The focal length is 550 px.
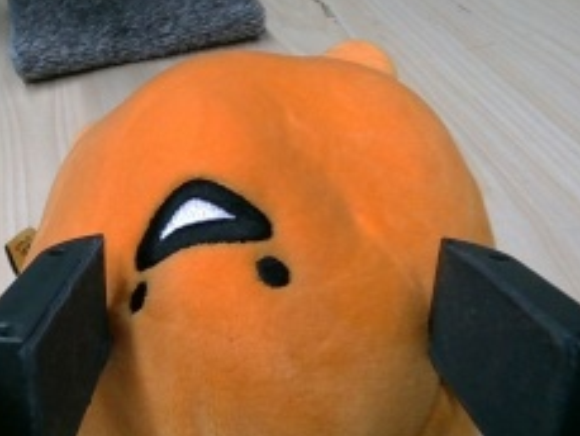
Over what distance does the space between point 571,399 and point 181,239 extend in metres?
0.058

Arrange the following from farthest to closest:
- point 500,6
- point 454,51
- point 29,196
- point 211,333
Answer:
point 500,6, point 454,51, point 29,196, point 211,333

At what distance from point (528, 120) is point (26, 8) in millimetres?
303

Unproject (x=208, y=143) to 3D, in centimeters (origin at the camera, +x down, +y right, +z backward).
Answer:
(-1.3, -1.5, -9.7)

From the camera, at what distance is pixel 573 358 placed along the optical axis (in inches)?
2.65

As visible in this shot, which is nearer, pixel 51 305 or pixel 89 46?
pixel 51 305

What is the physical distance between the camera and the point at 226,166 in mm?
95

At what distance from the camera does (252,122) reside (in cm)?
10.0

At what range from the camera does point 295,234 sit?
0.308 ft

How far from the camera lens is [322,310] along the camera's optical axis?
0.090 metres

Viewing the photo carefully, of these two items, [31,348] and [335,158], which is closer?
[31,348]

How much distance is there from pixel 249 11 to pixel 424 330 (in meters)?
0.278

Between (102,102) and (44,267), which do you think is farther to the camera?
(102,102)

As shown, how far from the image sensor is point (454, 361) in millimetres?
90

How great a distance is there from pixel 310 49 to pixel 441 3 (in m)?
0.102

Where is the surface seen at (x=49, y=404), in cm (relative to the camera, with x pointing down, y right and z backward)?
(2.3, -3.0, -6.4)

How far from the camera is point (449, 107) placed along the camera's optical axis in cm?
29.9

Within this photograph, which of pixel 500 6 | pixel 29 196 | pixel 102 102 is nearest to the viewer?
pixel 29 196

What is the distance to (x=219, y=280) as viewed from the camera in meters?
0.087

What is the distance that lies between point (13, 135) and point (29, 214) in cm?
6.4

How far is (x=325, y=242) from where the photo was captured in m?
0.095

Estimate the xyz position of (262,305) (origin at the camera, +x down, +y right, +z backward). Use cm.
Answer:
(1.4, -0.5, -8.7)

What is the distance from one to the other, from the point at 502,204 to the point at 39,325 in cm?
22.4
